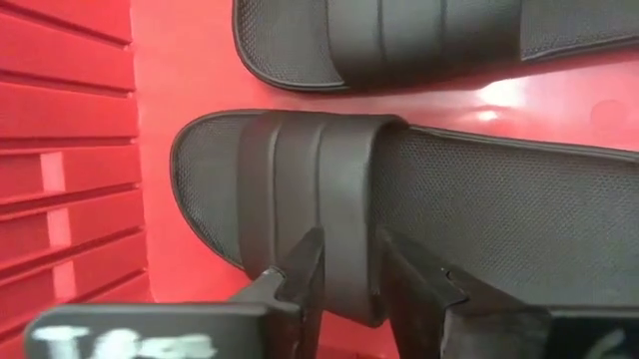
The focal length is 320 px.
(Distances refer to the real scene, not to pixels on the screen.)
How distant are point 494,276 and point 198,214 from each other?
173 millimetres

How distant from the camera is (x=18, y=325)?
0.17 metres

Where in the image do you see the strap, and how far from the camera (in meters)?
(349, 270), 0.143 meters

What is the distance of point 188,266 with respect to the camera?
0.23 m

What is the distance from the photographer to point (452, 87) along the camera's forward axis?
0.17 m

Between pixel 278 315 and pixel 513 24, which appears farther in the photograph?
pixel 513 24

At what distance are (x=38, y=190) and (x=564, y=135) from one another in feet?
0.91

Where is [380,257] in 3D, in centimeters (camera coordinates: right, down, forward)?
(1.8, 2.3, 9.7)

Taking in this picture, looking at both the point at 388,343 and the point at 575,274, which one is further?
the point at 388,343

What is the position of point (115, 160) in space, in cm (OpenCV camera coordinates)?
(-13.7, -1.4, 21.4)

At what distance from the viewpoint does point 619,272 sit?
0.14 meters

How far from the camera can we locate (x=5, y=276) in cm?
16.2

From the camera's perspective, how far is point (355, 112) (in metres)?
0.19

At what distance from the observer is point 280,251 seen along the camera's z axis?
0.16 metres

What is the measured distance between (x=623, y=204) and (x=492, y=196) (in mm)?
52

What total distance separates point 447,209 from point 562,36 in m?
0.09

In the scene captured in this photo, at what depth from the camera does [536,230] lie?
0.495ft
